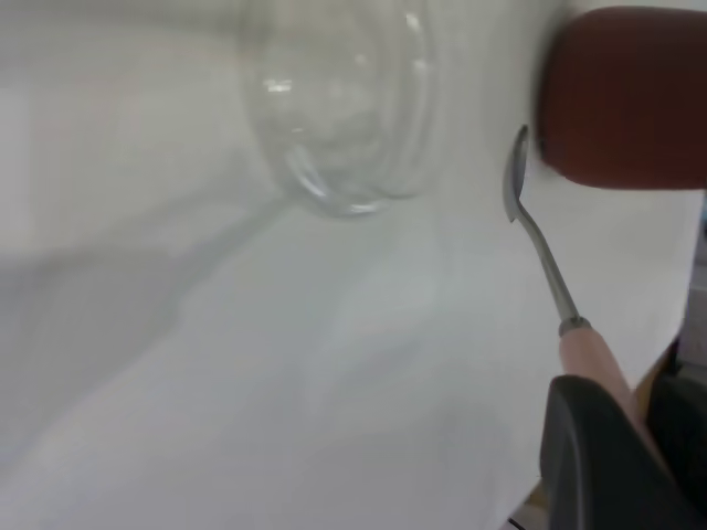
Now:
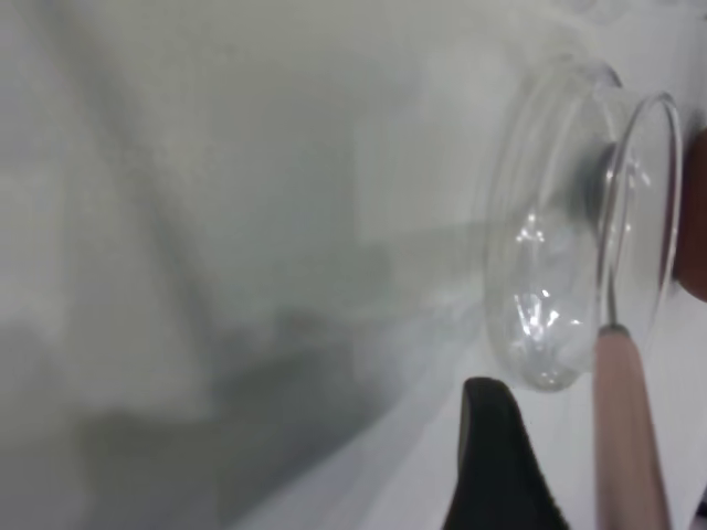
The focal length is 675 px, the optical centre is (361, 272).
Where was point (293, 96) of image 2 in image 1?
out of view
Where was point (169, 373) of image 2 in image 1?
out of view
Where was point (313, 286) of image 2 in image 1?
[96, 88]
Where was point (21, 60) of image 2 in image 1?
out of view
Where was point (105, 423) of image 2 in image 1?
out of view
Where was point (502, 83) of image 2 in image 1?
out of view
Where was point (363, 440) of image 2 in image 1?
[168, 228]
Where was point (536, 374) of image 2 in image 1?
[371, 219]
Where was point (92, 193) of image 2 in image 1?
out of view
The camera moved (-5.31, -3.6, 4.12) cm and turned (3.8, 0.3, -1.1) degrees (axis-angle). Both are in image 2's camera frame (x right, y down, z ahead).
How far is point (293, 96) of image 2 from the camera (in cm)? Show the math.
Match in image 1: out of view, so can't triangulate
Depth ~ 10.9 cm
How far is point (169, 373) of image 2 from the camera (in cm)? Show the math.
Match in image 1: out of view, so can't triangulate
Depth ~ 9.7 cm
